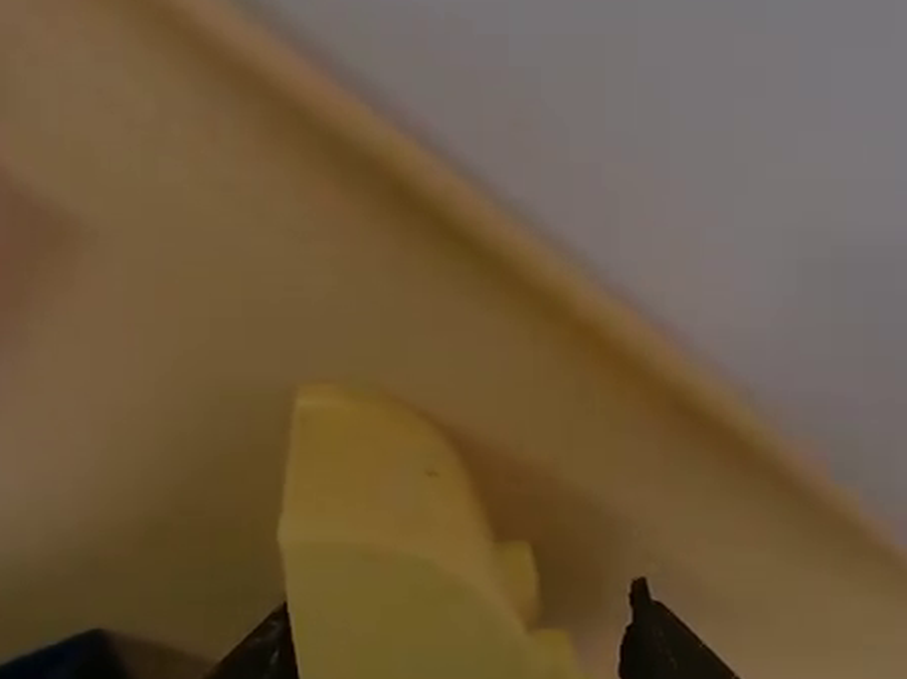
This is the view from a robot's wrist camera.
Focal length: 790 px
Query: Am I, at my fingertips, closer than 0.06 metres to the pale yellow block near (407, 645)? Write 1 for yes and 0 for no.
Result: 1
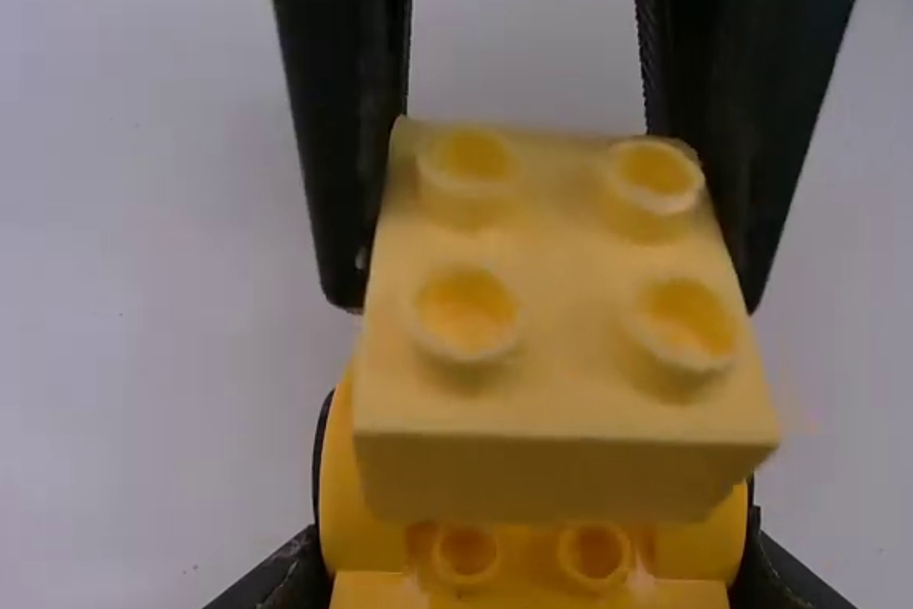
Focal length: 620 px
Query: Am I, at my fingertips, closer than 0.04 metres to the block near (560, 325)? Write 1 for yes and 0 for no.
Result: 0
